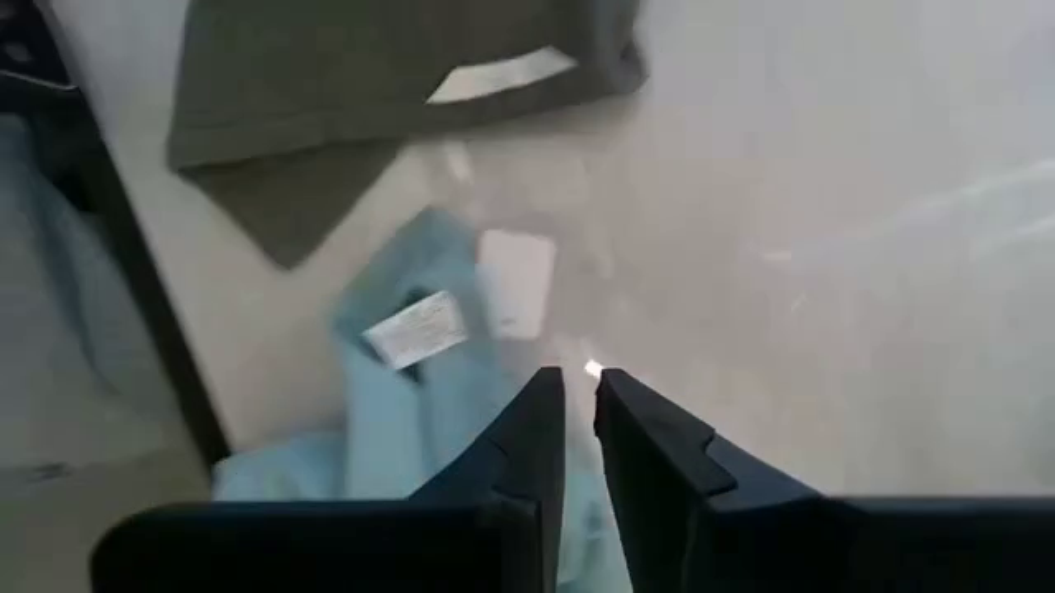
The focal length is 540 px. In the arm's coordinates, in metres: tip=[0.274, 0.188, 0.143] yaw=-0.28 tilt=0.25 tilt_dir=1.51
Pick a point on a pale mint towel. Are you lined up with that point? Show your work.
Pale mint towel: at (421, 387)
Spot straight below the gripper: (576, 302)
Offset right in the picture ~ -0.070 m
Offset up in the picture ~ -0.037 m
Picture right, in the arm's axes = (cos(yaw), sin(yaw)) = (cos(-0.28), sin(-0.28)) = (0.961, -0.276)
Picture up, in the arm's axes = (-sin(yaw), cos(yaw)) = (0.276, 0.961)
Move = offset right * picture right + offset up * picture up = -0.070 * (0.961, -0.276) + (-0.037) * (0.276, 0.961) = (-0.077, -0.016) m
Goal = tip + move = (0.274, 0.188) + (-0.077, -0.016) = (0.197, 0.172) m
Length of the move = sqrt((-0.077)**2 + (-0.016)**2) = 0.079 m
Lined up (within 0.02 m)? 0.079 >= 0.02, so no
